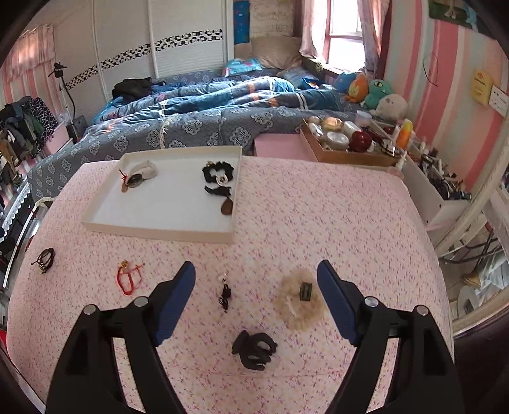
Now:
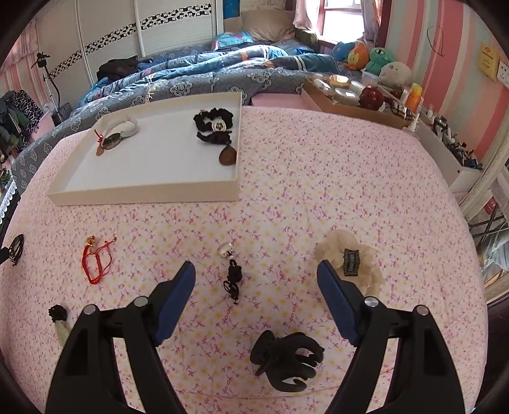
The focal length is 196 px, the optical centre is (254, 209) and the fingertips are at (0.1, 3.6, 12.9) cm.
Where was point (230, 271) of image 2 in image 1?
[224, 291]
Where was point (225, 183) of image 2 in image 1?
[223, 233]
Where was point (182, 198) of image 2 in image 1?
[193, 239]
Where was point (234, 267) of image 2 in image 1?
[226, 289]
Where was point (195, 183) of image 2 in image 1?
[202, 232]
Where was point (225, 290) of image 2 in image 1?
[219, 303]
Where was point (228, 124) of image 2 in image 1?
[229, 177]
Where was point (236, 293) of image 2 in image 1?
[226, 305]
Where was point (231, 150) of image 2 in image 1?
[230, 203]
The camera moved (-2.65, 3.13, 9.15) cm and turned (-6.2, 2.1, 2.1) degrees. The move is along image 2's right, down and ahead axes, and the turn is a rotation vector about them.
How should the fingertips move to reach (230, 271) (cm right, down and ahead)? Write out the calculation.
Same point in image 1: (224, 291)
Lens distortion: too large to triangulate
Depth ≈ 16.4 cm
Right of the camera ≈ -2.1 cm
Down from the camera ≈ 5.4 cm
From the fingertips = (right, down, depth) − fingertips = (-2.1, 5.4, 16.4) − (0.1, 3.6, 12.9) = (-2.2, 1.8, 3.5) cm
Between the fingers? no
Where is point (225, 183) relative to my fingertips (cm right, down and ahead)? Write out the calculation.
Same point in image 1: (223, 233)
Lens distortion: small
Corrected for the turn = (223, 233) rotated by (6.2, -2.1, -2.1) degrees = (216, 213)
Shift in y = 213 − 183 = 30 px
Pixels from centre = 213 − 209 = 4 px
Depth = (focal length × move down − pixels from centre × move ahead) / shift = (196 × 3.13 − 4 × 9.15) / 30 = (613.48 − 36.6) / 30 = 576.88 / 30 = 19.2 cm
Right of the camera ≈ -3.0 cm
Down from the camera ≈ -2.5 cm
From the fingertips = (right, down, depth) − fingertips = (-3.0, -2.5, 19.2) − (0.1, 3.6, 12.9) = (-3.1, -6.1, 6.3) cm
Between the fingers? no
